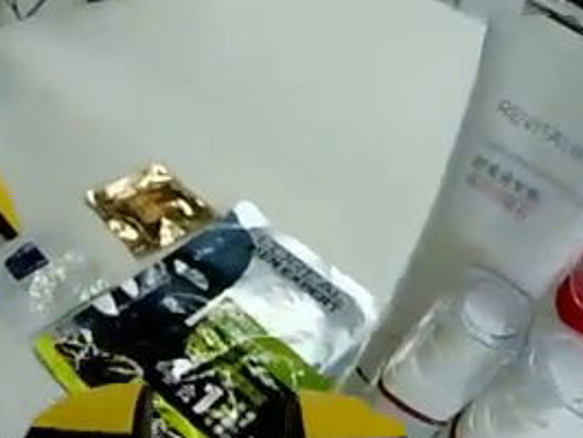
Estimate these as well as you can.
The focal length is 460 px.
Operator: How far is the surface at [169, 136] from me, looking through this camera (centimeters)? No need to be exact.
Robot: 35
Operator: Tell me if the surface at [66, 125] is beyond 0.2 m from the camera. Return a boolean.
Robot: true
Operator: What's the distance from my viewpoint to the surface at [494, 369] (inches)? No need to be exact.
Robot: 5
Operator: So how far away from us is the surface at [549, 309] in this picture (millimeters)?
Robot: 123
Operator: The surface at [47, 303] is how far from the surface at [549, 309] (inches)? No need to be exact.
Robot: 9
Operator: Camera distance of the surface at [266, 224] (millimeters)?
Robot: 297
